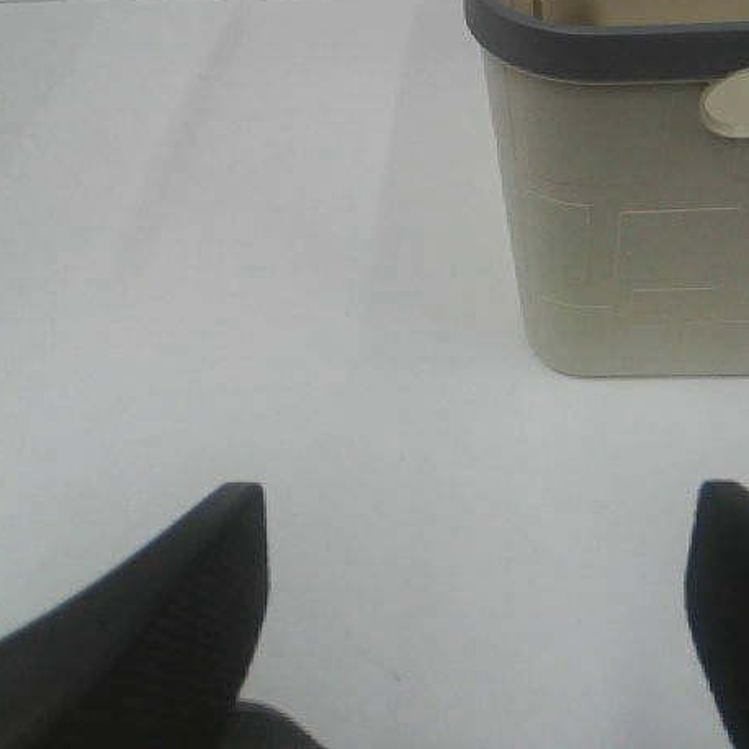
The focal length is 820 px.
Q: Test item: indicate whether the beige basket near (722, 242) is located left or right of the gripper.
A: right
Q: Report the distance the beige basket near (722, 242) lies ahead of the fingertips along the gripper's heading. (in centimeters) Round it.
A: 23 cm
